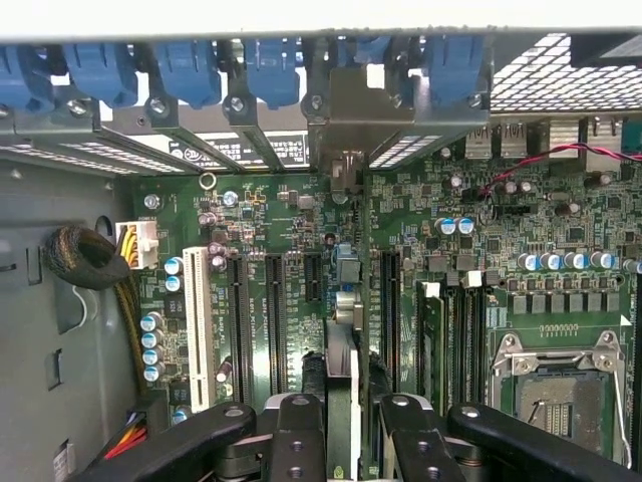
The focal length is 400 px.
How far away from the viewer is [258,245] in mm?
212

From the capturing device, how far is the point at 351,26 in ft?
0.199

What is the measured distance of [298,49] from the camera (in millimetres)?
94

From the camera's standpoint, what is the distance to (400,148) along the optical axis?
141 mm

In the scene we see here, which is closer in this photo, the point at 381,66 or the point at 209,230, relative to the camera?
the point at 381,66

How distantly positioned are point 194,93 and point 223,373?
0.160 meters

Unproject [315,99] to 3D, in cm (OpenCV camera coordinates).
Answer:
(-0.1, -3.7, 10.0)

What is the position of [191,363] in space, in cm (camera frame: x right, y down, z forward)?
(-6.7, 6.1, 20.4)

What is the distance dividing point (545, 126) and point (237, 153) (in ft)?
0.470

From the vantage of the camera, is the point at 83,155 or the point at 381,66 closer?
the point at 381,66

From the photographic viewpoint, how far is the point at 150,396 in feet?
0.679

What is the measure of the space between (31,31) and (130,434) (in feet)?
0.601

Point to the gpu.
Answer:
(341, 351)

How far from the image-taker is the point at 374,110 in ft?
0.338

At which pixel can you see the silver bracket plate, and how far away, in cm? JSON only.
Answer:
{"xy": [348, 121], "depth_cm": 10.4}

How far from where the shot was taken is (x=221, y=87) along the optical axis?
0.312ft

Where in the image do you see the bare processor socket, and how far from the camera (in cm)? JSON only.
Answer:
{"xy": [557, 397], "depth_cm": 22.0}

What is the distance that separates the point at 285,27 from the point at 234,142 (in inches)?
2.98

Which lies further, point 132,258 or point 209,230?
point 209,230

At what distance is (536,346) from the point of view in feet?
0.716
